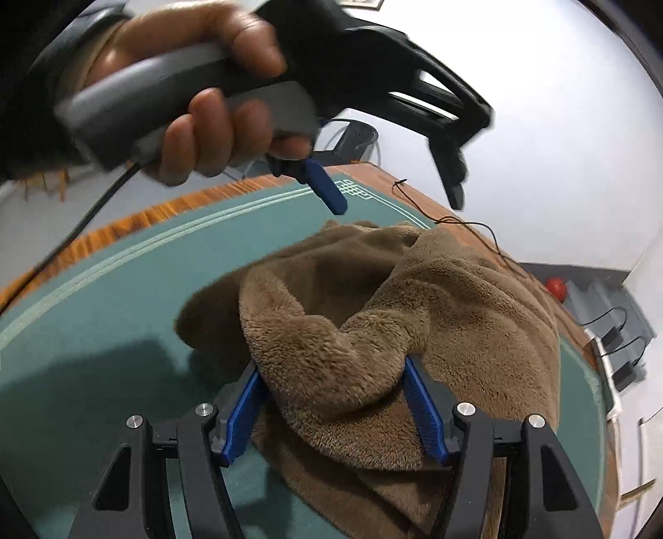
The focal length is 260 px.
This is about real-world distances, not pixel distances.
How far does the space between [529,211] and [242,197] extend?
189.9 centimetres

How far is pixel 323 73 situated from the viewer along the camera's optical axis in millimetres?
97

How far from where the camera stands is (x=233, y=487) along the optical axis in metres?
0.101

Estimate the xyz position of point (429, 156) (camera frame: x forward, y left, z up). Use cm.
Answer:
(159.5, -69.7, 100.0)

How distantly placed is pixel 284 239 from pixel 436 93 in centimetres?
21.3

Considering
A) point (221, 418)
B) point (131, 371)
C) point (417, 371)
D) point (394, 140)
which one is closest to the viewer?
point (221, 418)

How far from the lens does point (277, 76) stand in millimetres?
84

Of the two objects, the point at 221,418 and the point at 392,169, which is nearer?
the point at 221,418

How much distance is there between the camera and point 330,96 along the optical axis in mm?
109

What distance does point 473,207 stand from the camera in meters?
1.604

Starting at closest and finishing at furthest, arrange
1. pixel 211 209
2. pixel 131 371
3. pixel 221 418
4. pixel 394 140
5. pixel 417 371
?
pixel 221 418, pixel 417 371, pixel 131 371, pixel 211 209, pixel 394 140

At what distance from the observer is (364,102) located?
12.0 cm

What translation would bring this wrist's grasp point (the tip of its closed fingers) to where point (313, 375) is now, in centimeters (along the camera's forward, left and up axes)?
(-4.2, 0.8, 0.7)

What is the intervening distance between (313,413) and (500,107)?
200.7 cm

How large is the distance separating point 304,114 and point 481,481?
161 mm

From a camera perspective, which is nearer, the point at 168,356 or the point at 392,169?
the point at 168,356

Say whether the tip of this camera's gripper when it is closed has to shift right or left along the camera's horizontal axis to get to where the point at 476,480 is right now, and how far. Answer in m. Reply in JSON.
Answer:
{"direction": "right", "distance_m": 0.034}

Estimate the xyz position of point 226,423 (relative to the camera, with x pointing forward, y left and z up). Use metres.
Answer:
(0.067, 0.034, -0.041)

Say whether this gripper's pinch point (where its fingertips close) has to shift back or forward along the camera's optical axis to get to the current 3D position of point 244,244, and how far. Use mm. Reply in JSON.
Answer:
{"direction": "forward", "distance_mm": 122}

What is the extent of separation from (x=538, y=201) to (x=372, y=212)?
1.718 m

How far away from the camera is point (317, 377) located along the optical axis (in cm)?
8.7

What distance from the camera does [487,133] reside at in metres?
1.268

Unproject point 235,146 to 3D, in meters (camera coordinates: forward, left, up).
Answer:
(0.099, 0.046, 0.068)

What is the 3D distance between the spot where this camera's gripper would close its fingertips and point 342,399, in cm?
4.3

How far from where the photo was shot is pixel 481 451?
0.166 feet

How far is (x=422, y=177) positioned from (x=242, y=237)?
71.71 inches

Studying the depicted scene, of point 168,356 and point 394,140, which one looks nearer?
point 168,356
